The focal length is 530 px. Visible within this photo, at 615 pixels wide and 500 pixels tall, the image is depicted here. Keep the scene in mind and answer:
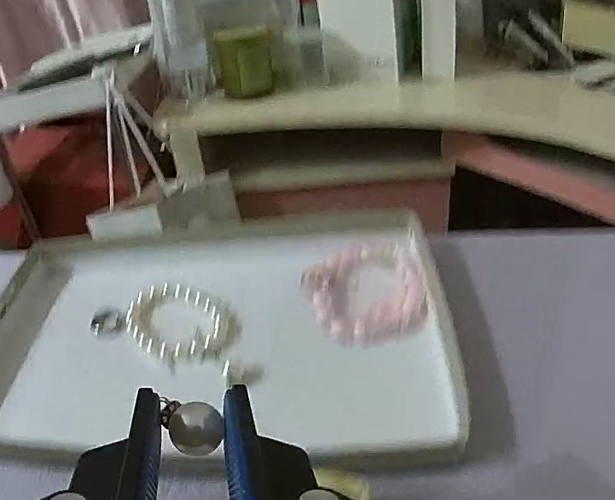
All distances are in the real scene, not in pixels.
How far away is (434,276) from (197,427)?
0.229 metres

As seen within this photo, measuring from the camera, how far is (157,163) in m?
0.693

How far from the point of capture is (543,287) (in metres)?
0.335

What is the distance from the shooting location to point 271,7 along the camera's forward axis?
0.679m

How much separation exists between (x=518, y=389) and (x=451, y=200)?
552 mm

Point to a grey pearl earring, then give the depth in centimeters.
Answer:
(194,428), 11.5 centimeters

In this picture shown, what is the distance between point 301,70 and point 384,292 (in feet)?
1.568

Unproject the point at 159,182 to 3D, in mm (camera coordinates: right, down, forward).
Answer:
(-201, -94, 699)

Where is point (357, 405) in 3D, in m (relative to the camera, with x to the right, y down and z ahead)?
(0.029, 0.082, 0.273)

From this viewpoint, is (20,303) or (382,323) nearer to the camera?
(382,323)

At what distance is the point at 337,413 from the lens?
10.63 inches

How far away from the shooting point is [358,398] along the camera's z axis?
0.277 m

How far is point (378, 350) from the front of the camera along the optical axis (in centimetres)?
30.3

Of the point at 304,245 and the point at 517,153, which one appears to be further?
the point at 517,153

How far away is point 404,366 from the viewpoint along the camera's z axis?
29.2 centimetres

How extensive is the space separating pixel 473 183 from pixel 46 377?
64.5 cm

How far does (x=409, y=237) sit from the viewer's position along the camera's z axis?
37.2 cm

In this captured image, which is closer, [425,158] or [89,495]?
[89,495]
